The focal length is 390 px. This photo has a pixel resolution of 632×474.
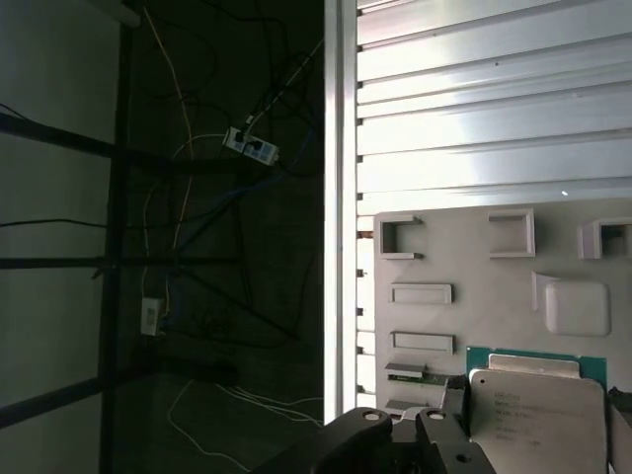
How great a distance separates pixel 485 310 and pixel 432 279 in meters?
0.048

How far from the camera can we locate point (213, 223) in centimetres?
132.0

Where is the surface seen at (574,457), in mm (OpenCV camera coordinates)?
(84, 68, 124)

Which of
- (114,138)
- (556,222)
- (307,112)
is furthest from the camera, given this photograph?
(114,138)

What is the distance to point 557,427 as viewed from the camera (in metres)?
0.128

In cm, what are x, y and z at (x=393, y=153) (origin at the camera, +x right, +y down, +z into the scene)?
(7.2, -8.3, 35.7)

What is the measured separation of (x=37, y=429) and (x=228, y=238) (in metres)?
0.861

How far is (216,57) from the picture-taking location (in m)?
1.341

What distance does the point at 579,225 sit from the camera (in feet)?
0.984

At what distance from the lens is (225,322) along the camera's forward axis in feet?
4.261

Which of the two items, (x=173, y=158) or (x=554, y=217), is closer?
(x=554, y=217)

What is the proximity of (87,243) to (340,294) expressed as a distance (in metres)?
1.369

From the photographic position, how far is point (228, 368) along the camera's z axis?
128.5 cm

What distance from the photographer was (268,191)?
4.097 ft

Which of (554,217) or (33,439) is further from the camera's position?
(33,439)

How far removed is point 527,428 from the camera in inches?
5.15

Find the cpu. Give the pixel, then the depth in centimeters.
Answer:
[538, 414], 13.0 centimeters

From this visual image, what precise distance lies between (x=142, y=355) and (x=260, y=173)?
2.623ft
